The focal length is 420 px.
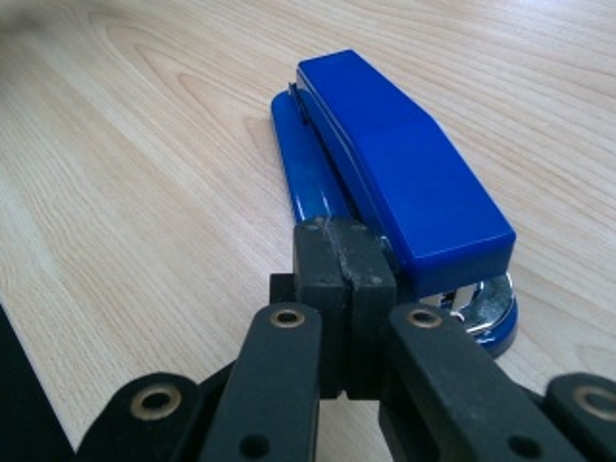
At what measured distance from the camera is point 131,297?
0.150 m

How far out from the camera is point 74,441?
12.2 centimetres

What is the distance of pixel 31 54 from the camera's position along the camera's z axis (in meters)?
0.263

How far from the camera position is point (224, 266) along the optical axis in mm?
154

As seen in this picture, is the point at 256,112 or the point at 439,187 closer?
the point at 439,187

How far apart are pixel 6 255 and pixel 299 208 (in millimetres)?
125

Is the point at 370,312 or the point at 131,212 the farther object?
the point at 131,212

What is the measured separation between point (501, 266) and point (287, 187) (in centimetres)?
9.7

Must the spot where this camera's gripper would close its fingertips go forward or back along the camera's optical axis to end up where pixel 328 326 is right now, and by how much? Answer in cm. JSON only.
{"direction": "back", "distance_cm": 3.3}

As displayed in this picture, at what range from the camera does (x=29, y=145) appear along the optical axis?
20.9 cm

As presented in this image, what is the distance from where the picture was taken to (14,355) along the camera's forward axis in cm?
14.3

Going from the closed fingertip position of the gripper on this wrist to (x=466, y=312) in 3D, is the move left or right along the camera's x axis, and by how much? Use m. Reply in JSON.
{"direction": "right", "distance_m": 0.039}

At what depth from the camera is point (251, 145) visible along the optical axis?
19.0cm

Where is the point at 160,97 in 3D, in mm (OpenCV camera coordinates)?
(-78, -71, 219)

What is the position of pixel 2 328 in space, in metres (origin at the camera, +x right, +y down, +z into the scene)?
(-0.113, 0.036, 0.150)

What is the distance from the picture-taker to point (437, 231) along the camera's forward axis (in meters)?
0.094

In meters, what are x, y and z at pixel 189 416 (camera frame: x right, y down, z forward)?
(-0.015, 0.024, 0.054)

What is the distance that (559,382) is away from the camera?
0.059 m

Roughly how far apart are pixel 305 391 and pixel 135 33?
0.276 metres

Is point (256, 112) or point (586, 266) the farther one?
point (256, 112)

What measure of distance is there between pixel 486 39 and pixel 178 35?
17.6 centimetres

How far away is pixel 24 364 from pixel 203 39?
0.646 feet

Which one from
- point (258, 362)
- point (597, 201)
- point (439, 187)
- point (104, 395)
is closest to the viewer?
point (258, 362)

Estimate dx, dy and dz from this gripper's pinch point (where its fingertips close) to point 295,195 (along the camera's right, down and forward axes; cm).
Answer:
(-1.0, -1.9, 4.0)

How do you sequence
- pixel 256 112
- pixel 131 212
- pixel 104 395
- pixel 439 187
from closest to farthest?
pixel 439 187, pixel 104 395, pixel 131 212, pixel 256 112

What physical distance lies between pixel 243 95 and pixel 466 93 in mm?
108

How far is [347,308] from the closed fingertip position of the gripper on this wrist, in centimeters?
3.5
